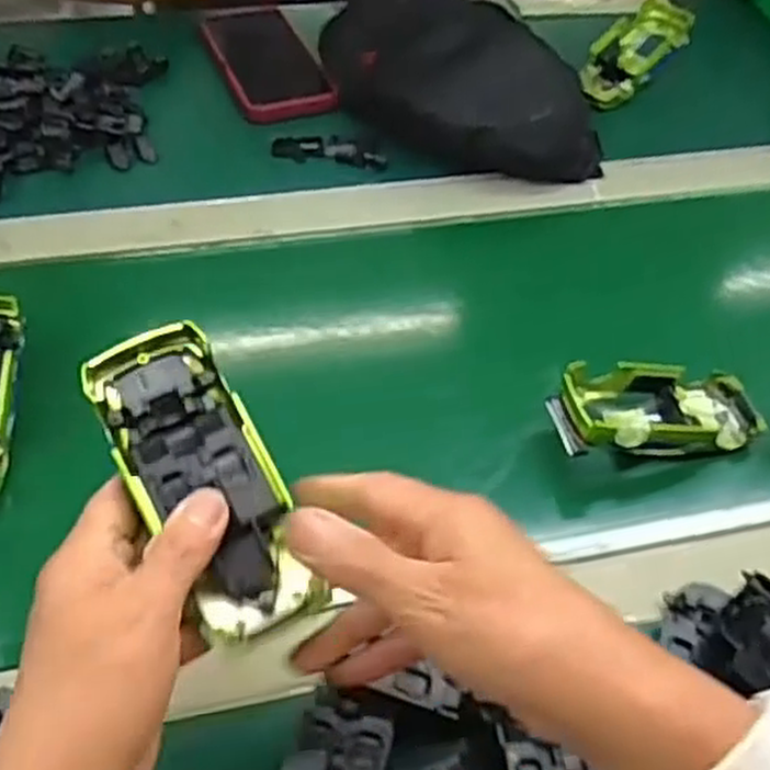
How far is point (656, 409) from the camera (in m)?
0.514
